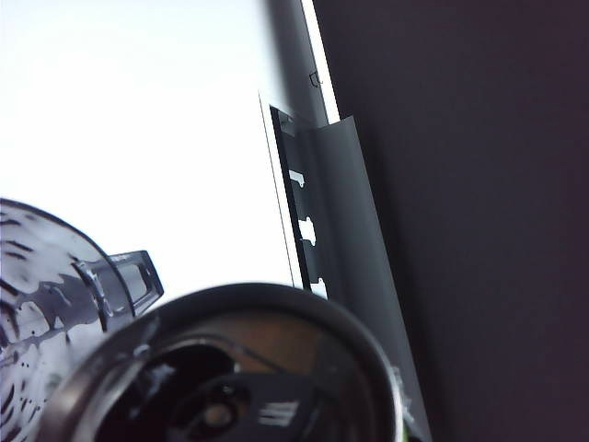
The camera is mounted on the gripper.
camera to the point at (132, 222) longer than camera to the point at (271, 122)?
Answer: No
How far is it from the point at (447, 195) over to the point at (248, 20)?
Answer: Around 287 mm
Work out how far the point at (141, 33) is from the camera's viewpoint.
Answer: Around 311 mm
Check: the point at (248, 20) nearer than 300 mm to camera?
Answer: No
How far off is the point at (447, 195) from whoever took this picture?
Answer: Around 443 mm
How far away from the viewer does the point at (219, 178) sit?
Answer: Around 337 mm
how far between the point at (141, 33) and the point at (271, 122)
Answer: Around 154 mm
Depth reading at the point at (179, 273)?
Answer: Around 273 mm
